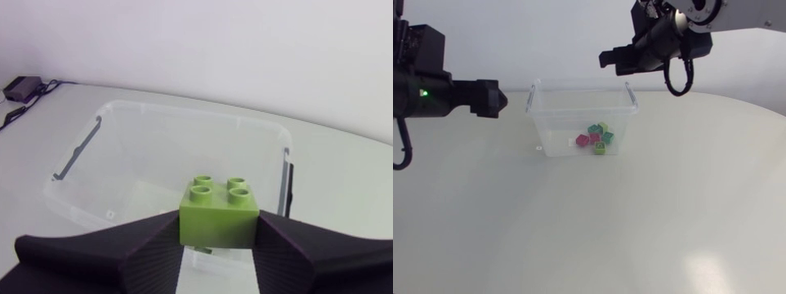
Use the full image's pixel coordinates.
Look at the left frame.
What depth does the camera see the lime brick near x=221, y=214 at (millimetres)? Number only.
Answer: 90
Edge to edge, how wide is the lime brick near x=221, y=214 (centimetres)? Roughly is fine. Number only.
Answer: 3
